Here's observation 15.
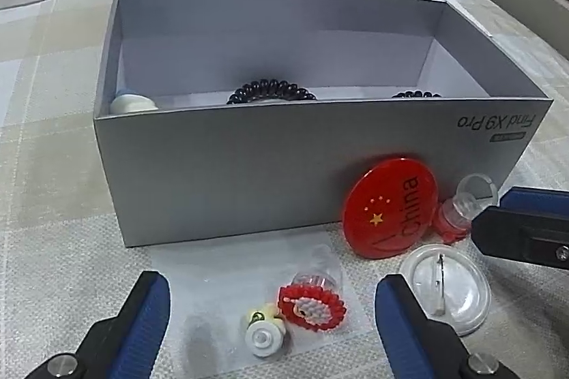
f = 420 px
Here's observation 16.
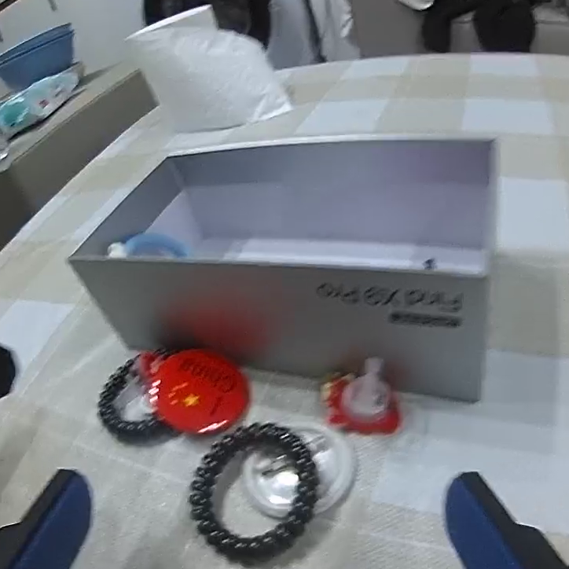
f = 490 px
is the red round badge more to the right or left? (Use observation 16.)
Left
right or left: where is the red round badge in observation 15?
Right
